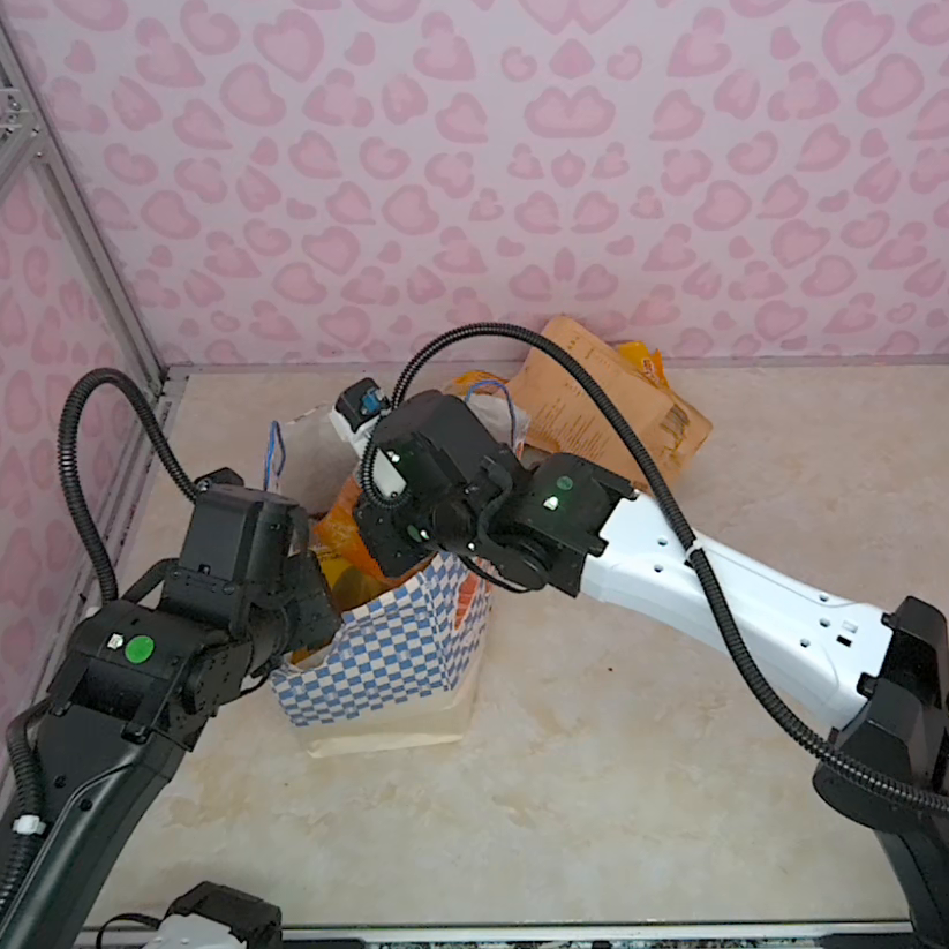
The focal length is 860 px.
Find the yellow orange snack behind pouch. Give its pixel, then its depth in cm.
(635, 349), 118.4 cm
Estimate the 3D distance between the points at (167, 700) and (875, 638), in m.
0.394
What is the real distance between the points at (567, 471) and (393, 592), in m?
0.220
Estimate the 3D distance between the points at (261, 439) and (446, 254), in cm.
53.3
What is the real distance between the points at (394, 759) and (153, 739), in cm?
46.6
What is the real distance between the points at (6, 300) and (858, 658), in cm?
91.7
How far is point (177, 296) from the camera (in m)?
1.164
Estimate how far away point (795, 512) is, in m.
1.077
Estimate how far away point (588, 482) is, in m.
0.561
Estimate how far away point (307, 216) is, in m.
1.073
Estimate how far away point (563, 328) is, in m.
1.117
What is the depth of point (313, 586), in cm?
64.5
